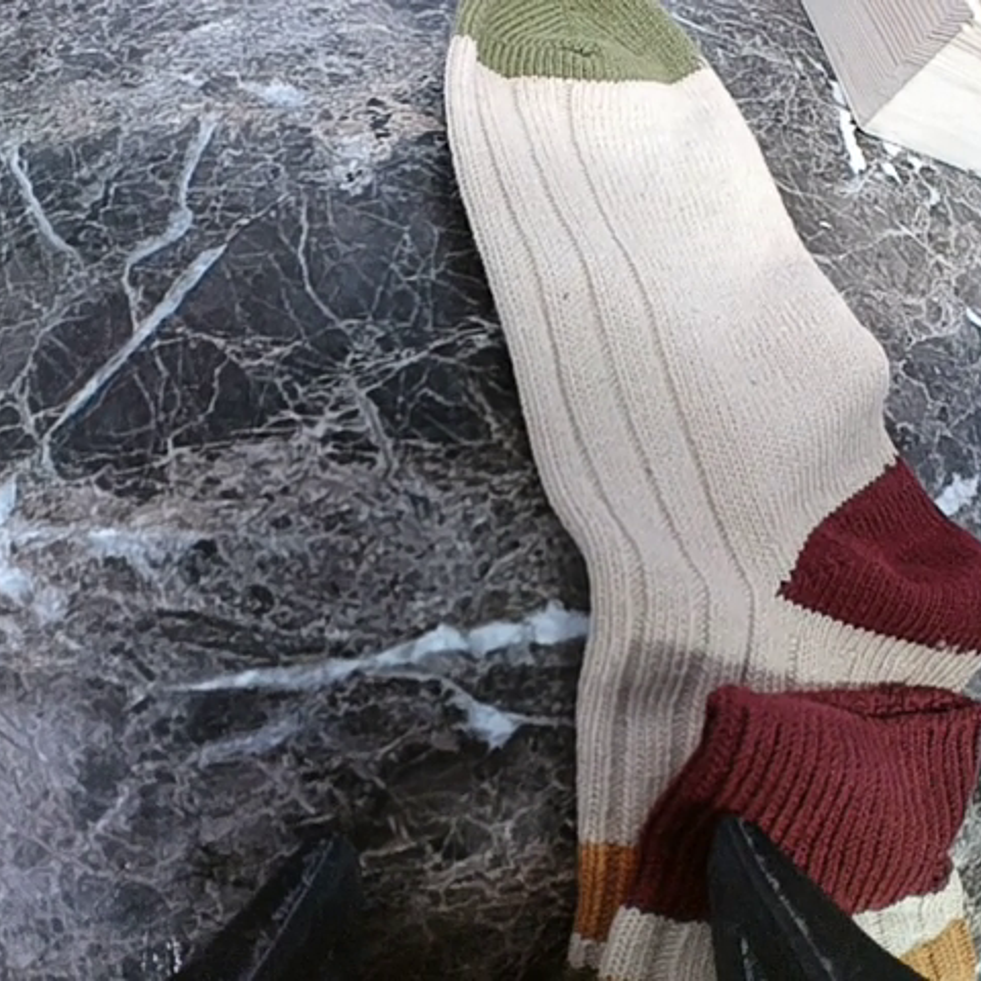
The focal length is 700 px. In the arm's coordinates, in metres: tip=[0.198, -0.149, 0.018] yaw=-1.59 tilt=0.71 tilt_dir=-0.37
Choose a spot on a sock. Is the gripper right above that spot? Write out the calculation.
Sock: pixel (704, 383)
Where the gripper would land: (514, 845)
Offset right in the picture ≈ 0.034 m
Offset up in the picture ≈ 0.079 m
Picture right, in the arm's axes = (cos(yaw), sin(yaw)) = (cos(-1.59), sin(-1.59)) = (-0.019, -1.000)
Picture up, in the arm's axes = (-sin(yaw), cos(yaw)) = (1.000, -0.019)
Move = offset right × picture right + offset up × picture up = 0.034 × (-0.019, -1.000) + 0.079 × (1.000, -0.019) = (0.078, -0.036) m
Goal = tip + move = (0.198, -0.149) + (0.078, -0.036) = (0.276, -0.185) m
Length of the move = √(0.078² + (-0.036)²) = 0.086 m
Lined up (within 0.02 m)? 0.086 ≥ 0.02, so no
